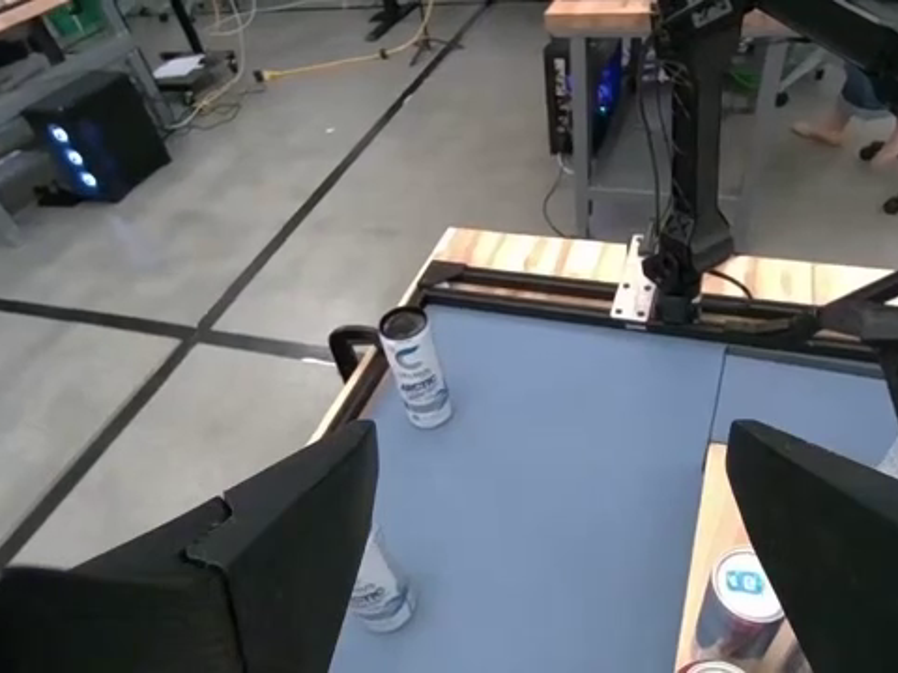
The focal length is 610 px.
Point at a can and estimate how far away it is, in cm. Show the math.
Pixel: (406, 339)
Edge pixels: (394, 374), (439, 361)
Size in pixels = sqrt((439 - 394)**2 + (374 - 361)**2) = 47 px
Actual size ~ 5.2 cm
Distance from the camera = focal length * actual size / size in pixels = 610 * 5.2 / 47 = 67.5 cm
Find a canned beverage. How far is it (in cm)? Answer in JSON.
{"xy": [739, 619], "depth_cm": 38.9}
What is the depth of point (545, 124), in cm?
303.8
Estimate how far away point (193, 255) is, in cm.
262.7
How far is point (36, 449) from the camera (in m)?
1.952
